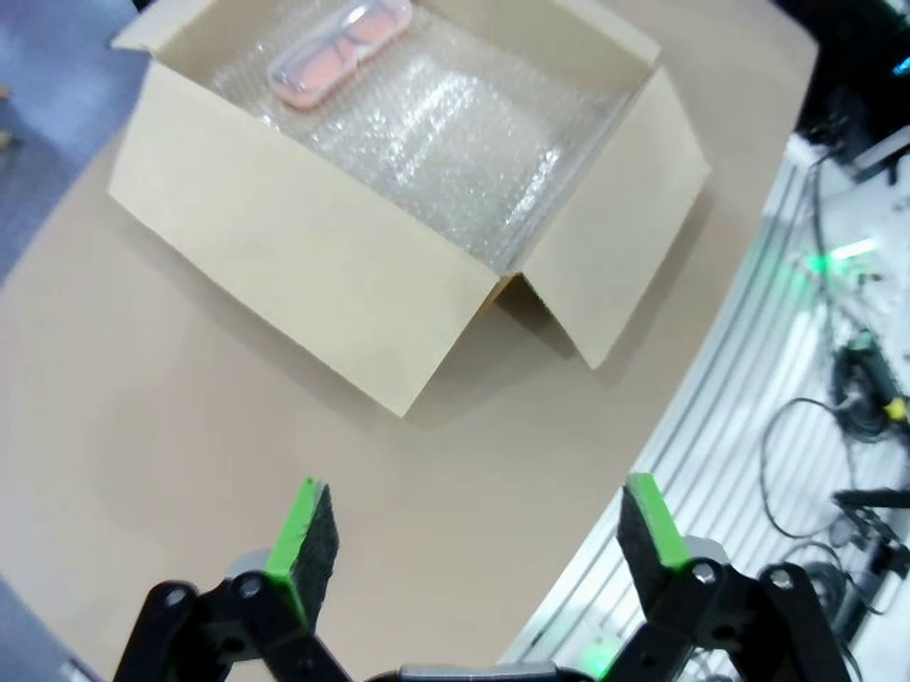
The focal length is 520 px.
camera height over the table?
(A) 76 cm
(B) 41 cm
(B)

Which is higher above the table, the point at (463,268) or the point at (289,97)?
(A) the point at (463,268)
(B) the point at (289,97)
(A)

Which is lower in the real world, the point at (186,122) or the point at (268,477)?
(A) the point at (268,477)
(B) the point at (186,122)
(A)

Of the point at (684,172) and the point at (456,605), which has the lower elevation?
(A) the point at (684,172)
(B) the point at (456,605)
(B)

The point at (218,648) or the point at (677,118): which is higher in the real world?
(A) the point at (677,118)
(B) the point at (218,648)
(B)

